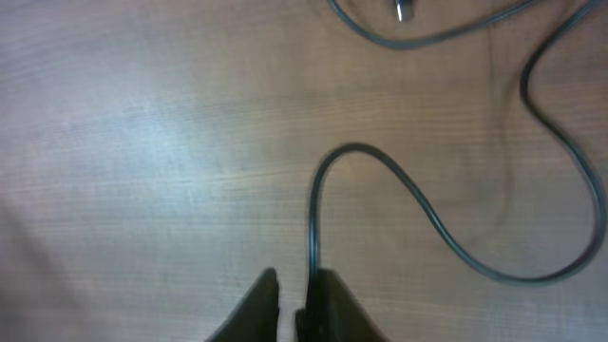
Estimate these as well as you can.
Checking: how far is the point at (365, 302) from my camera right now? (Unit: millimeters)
176 mm.
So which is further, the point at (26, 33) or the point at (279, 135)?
The point at (26, 33).
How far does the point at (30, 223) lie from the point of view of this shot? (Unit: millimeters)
238 mm.
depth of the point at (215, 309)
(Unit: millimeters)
199 mm.
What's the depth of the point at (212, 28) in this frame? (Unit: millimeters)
200 mm.
